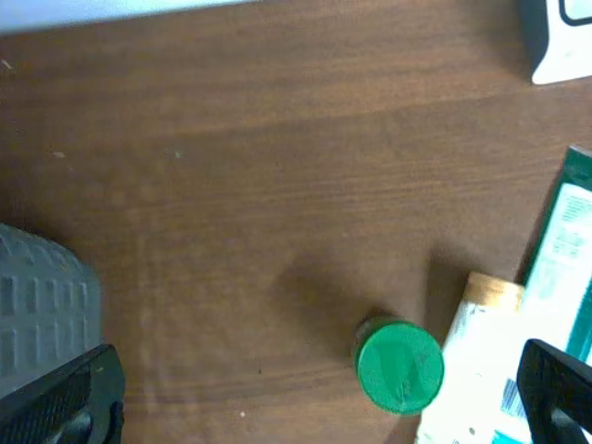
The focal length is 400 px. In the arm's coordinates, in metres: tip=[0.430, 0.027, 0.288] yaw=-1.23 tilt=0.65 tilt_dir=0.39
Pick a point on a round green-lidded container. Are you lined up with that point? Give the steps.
Round green-lidded container: at (400, 368)
Going straight down, the gripper lands at: (331, 316)
Error right in the picture ≈ 0.052 m
Error up in the picture ≈ -0.035 m
Picture right, in the arm's axes = (cos(yaw), sin(yaw)) = (cos(-1.23), sin(-1.23)) = (0.334, -0.942)
Picture up, in the arm's axes = (-sin(yaw), cos(yaw)) = (0.942, 0.334)
Move = error right × picture right + error up × picture up = 0.052 × (0.334, -0.942) + (-0.035) × (0.942, 0.334) = (-0.016, -0.061) m
New position = tip + move = (0.430, 0.027) + (-0.016, -0.061) = (0.414, -0.034) m
Length of the move = √((-0.016)² + (-0.061)²) = 0.063 m
Lined up (within 0.02 m)? 0.063 ≥ 0.02, so no
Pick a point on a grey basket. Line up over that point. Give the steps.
Grey basket: at (14, 289)
Going straight down, the gripper lands at: (331, 316)
Error right in the picture ≈ -0.204 m
Error up in the picture ≈ 0.019 m
Picture right, in the arm's axes = (cos(yaw), sin(yaw)) = (cos(-1.23), sin(-1.23)) = (0.334, -0.942)
Picture up, in the arm's axes = (-sin(yaw), cos(yaw)) = (0.942, 0.334)
Move = error right × picture right + error up × picture up = -0.204 × (0.334, -0.942) + 0.019 × (0.942, 0.334) = (-0.050, 0.199) m
New position = tip + move = (0.430, 0.027) + (-0.050, 0.199) = (0.380, 0.226) m
Length of the move = √((-0.050)² + 0.199²) = 0.205 m
Lined up before the move (within 0.02 m)? 0.205 ≥ 0.02, so no
